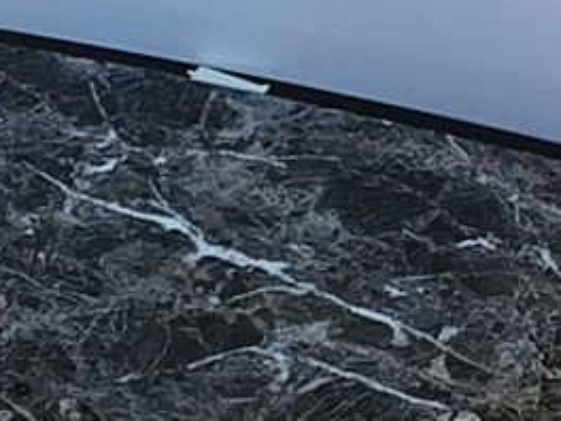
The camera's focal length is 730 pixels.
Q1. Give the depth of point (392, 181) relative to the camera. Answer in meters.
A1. 0.489 metres

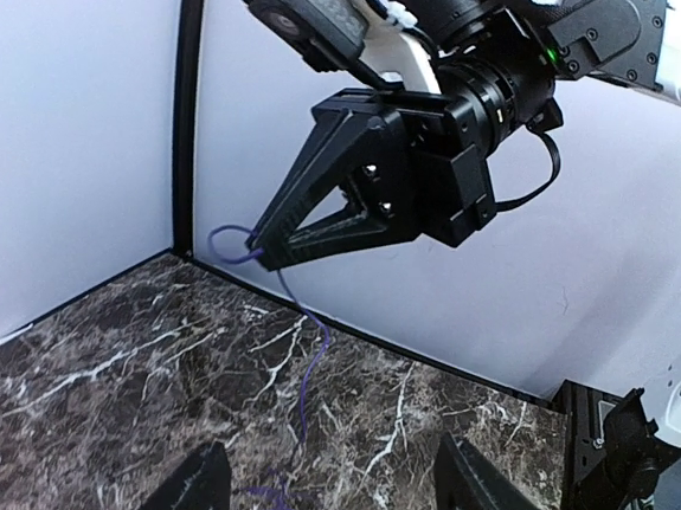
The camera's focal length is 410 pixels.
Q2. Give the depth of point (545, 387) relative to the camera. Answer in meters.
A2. 0.562 metres

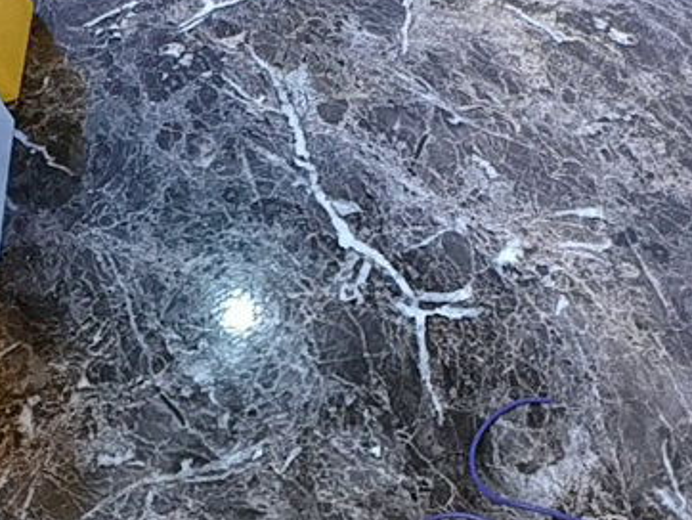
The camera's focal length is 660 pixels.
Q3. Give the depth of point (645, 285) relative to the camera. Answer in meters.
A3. 0.261 metres

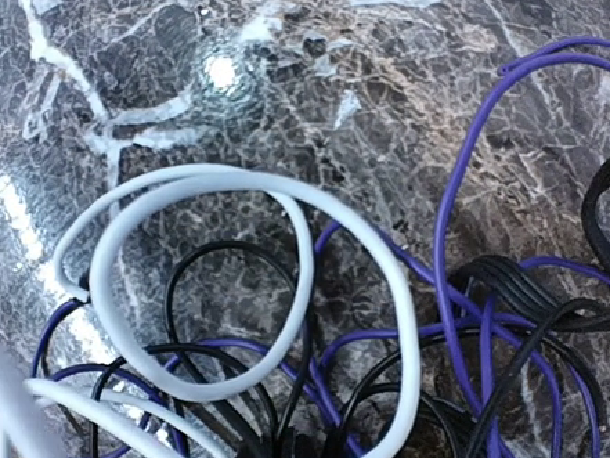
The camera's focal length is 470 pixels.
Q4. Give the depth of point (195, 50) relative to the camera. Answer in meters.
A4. 0.112 metres

